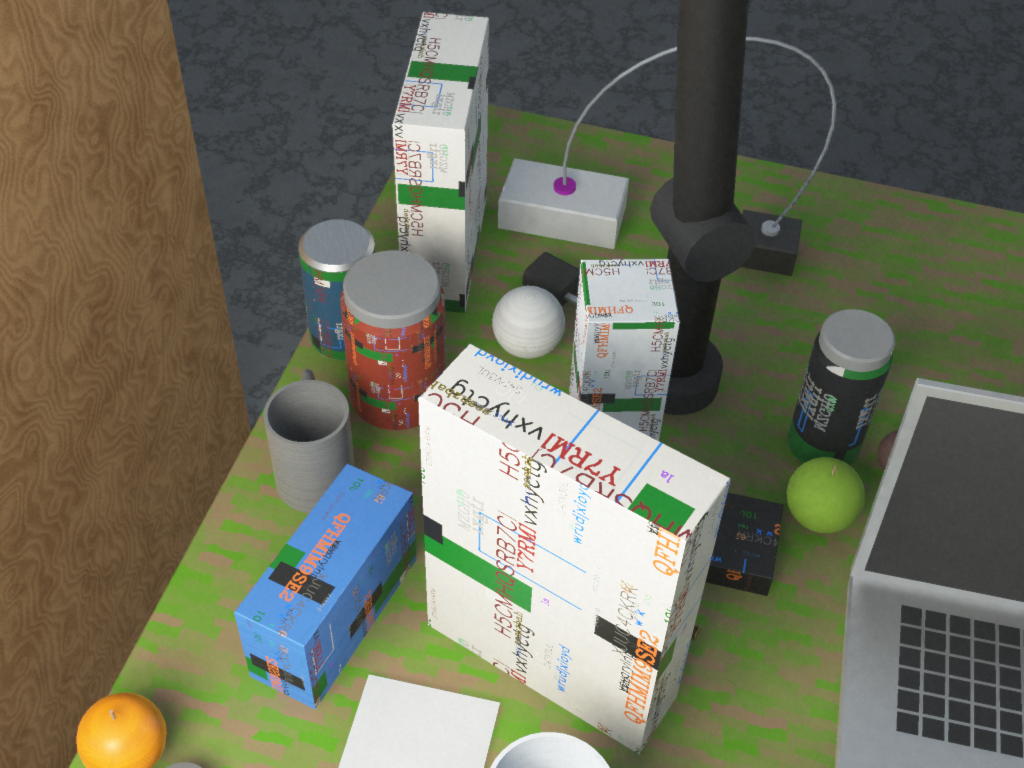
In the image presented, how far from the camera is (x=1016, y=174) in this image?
8.538ft

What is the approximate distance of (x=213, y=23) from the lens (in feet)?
9.384

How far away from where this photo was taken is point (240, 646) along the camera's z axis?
1.042m

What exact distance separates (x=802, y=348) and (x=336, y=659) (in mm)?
536

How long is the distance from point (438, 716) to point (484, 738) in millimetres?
39

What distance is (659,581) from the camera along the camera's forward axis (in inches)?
32.42

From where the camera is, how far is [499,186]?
1.403 m

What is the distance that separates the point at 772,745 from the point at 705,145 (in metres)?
0.448

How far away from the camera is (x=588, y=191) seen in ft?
4.396

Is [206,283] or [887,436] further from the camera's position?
[206,283]

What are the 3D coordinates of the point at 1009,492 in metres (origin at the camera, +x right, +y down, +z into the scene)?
(0.367, 0.080, 0.990)

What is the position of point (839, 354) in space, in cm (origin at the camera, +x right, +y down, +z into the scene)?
(26.0, -2.3, 106.2)

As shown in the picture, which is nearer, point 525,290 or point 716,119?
point 716,119

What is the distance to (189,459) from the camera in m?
1.909

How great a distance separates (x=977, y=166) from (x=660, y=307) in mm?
1859

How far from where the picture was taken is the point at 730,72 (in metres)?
0.937

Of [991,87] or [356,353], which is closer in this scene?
[356,353]
